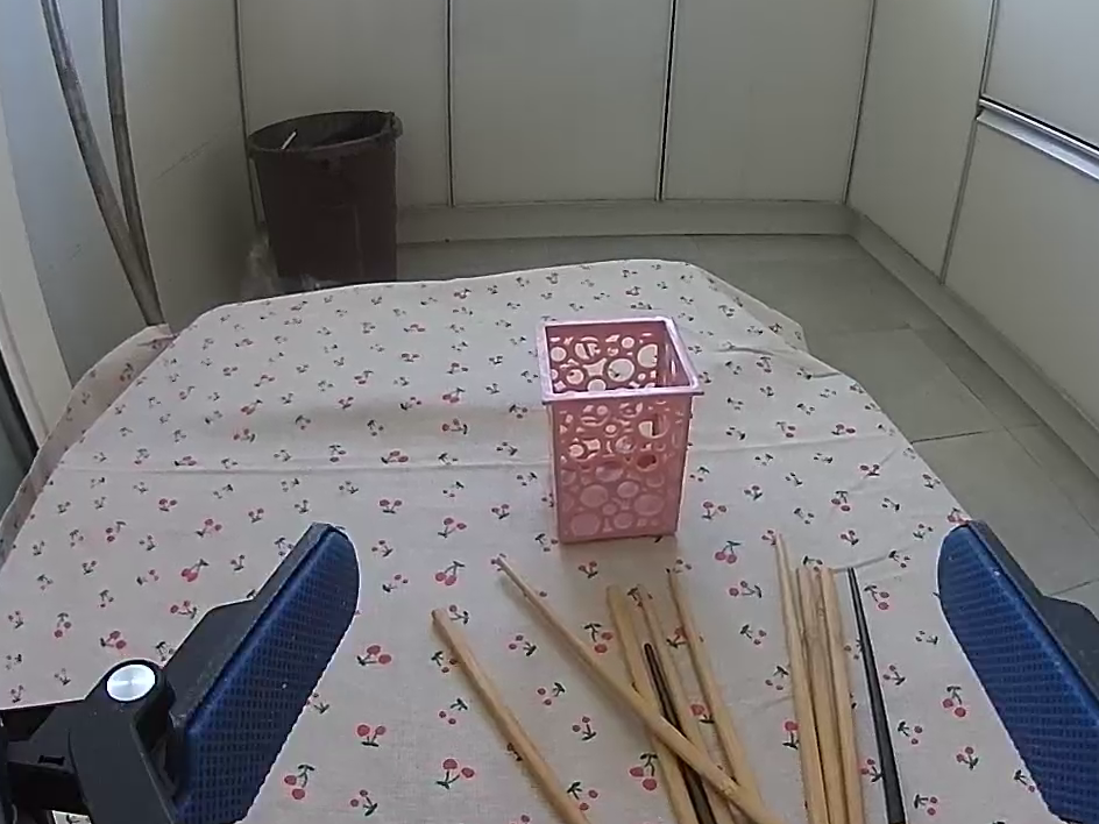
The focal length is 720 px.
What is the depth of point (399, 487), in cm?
41.7
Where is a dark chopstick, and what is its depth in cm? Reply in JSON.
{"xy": [881, 721], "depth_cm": 28.8}
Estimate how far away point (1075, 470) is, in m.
0.867
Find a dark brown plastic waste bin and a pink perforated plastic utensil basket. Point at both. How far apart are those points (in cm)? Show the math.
Dark brown plastic waste bin: pixel (325, 169), depth ≈ 96.3 cm
Pink perforated plastic utensil basket: pixel (596, 416), depth ≈ 34.7 cm
Gap across the image ≈ 53.3 cm
Depth gap = 96.3 - 34.7 = 61.6 cm
Straight-line distance = sqrt(gap across the image^2 + depth gap^2) = sqrt(53.3^2 + 61.6^2) = 81.5 cm
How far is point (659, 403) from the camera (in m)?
0.349
